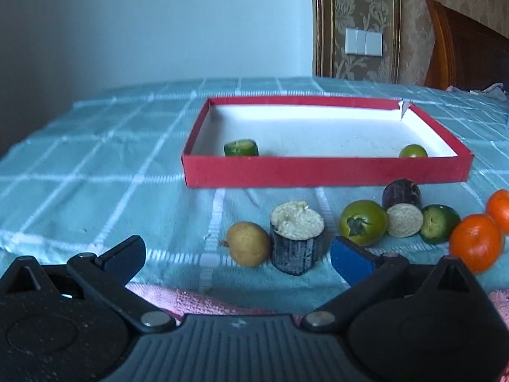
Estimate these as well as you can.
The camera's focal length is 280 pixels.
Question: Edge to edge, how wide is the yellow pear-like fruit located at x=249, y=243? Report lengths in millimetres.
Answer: 27 millimetres

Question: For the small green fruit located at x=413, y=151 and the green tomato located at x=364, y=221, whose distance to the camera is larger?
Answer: The small green fruit

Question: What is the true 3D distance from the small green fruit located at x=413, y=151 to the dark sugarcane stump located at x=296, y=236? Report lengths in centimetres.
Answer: 17.4 centimetres

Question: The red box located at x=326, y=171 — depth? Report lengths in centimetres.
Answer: 23.9 centimetres

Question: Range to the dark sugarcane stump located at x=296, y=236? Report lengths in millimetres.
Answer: 161 millimetres

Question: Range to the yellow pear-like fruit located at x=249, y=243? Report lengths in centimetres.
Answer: 16.4 centimetres

